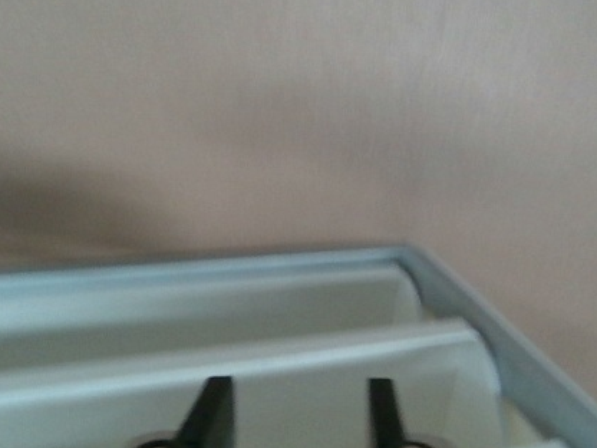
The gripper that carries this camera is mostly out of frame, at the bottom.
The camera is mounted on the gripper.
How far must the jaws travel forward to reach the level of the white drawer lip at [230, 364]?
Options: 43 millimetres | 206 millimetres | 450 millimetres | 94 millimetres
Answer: 43 millimetres
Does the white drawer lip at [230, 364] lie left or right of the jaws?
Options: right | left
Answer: left
